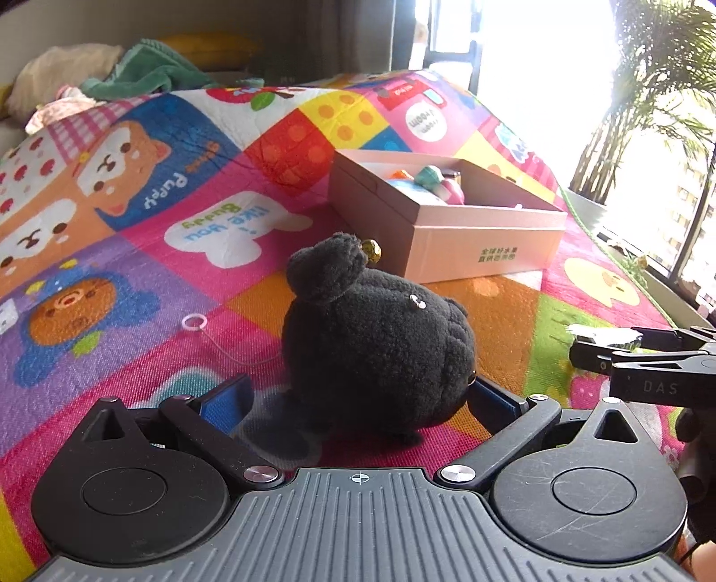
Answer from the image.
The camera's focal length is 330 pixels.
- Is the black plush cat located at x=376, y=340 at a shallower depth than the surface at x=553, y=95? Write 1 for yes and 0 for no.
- 1
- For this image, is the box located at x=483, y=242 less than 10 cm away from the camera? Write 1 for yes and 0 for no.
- 0
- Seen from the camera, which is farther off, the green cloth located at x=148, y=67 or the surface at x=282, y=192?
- the green cloth located at x=148, y=67
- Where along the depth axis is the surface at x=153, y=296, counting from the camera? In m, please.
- approx. 0.216 m
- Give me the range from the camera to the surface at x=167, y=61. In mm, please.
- approx. 631 mm
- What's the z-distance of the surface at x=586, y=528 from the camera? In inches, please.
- approx. 1.5 in
